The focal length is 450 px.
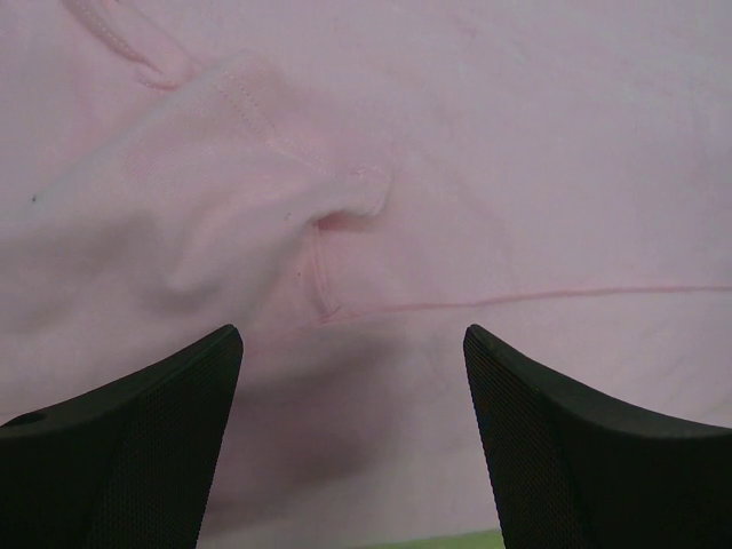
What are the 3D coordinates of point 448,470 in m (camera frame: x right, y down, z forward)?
(0.034, 0.080, 0.187)

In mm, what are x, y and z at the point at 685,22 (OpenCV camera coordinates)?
(196, -159, 274)

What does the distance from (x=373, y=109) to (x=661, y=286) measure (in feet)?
0.590

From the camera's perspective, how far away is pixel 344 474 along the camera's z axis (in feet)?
0.570

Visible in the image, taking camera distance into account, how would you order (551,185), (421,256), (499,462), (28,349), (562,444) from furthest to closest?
(551,185)
(421,256)
(28,349)
(499,462)
(562,444)

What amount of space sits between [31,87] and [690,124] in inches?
12.93

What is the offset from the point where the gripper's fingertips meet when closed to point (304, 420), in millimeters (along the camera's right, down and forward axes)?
(-18, 35, 22)

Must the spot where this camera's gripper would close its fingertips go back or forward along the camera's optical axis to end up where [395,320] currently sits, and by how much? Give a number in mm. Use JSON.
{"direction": "forward", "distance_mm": 37}

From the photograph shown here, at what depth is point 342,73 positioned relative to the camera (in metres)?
0.196

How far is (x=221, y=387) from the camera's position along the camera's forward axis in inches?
5.16

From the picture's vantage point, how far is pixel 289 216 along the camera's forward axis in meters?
0.178

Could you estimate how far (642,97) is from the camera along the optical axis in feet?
0.832

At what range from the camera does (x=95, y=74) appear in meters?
0.161

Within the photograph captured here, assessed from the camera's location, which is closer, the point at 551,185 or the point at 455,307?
the point at 455,307

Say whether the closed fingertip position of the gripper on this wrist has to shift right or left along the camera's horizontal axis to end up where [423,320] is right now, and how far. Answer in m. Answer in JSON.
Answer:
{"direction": "right", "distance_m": 0.030}

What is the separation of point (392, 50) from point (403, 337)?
0.131 meters

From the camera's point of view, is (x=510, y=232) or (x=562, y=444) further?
(x=510, y=232)

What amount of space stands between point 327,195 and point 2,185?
0.111 metres

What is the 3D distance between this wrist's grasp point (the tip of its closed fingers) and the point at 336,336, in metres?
0.029

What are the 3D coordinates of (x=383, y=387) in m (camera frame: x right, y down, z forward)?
(0.006, 0.043, 0.181)

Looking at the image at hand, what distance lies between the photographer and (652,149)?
25.1cm

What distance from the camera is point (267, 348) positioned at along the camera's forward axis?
167 mm

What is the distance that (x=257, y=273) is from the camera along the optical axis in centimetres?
16.9

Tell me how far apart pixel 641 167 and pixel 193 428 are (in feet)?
0.843

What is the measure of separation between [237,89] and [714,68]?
29.1cm

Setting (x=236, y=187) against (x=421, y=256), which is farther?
(x=421, y=256)

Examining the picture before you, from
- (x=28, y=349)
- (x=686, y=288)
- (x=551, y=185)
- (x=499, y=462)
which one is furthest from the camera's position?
(x=686, y=288)
